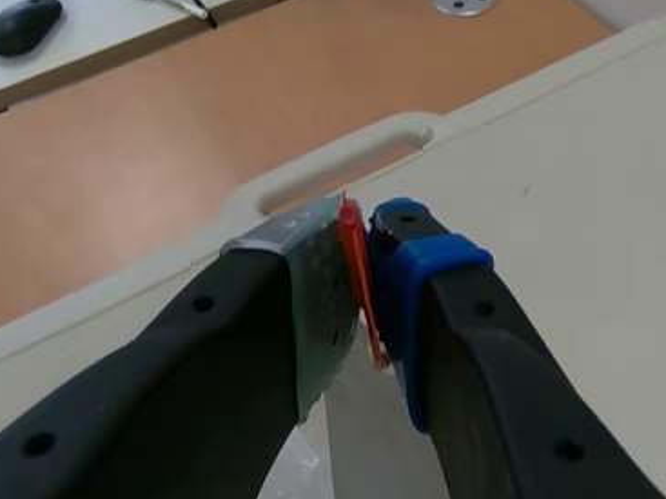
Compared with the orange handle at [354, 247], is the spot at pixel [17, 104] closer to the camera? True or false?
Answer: False.
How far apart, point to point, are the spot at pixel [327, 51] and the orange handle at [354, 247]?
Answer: Approx. 70.4 centimeters.
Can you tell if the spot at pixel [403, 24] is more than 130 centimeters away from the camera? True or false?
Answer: False.
